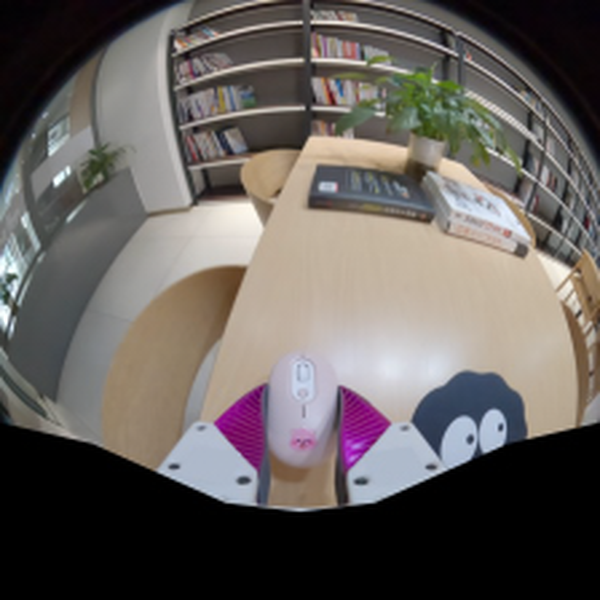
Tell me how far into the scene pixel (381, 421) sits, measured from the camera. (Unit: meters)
0.10 m
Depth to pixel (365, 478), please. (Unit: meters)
0.06 m
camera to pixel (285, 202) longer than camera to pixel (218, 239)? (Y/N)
N
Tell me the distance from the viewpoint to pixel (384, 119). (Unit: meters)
1.37 m
